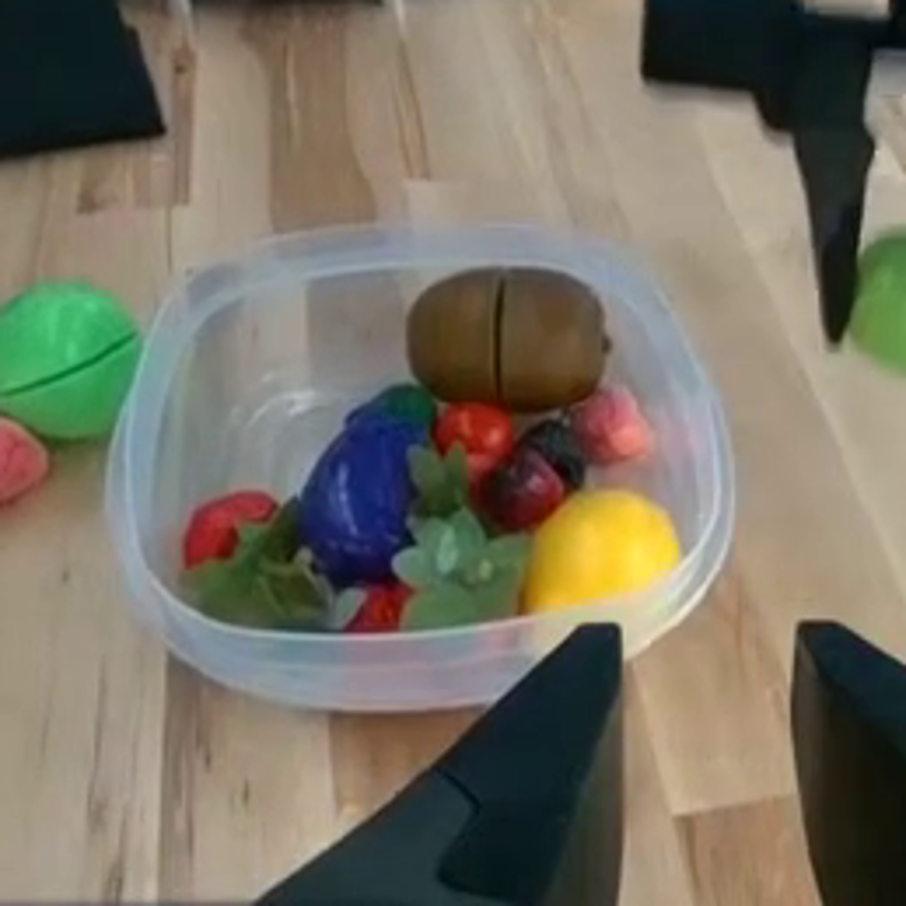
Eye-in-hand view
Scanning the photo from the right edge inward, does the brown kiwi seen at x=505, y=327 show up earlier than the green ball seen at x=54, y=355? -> yes
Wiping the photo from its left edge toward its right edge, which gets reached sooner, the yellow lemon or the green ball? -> the green ball
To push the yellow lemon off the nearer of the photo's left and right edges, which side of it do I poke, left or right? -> left
